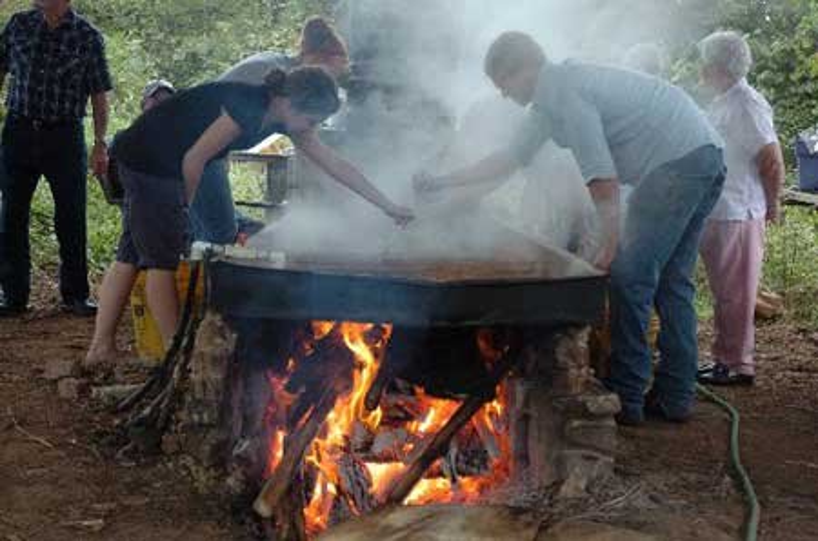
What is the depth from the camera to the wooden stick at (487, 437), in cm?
461.3
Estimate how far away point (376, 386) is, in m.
4.410
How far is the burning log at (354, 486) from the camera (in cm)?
428.9
